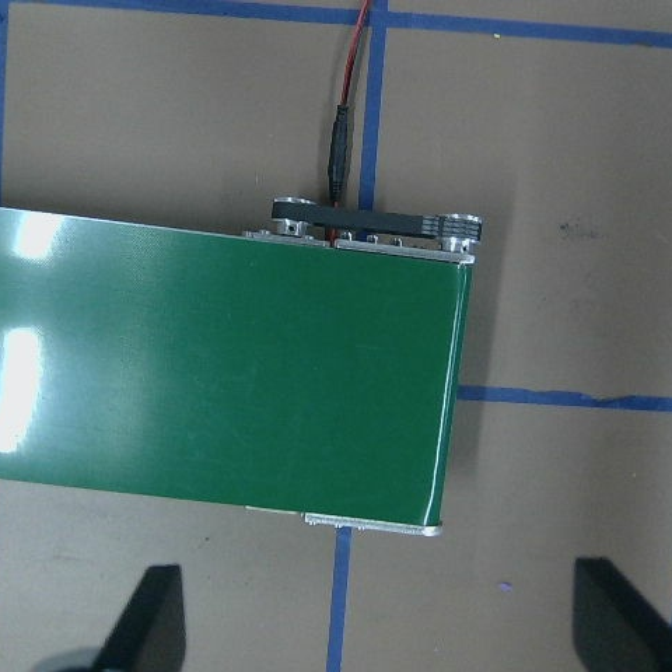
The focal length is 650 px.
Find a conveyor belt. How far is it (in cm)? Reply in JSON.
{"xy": [156, 378], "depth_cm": 36.9}
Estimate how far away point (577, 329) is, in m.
0.437
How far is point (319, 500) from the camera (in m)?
0.373
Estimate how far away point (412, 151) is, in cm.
42.5
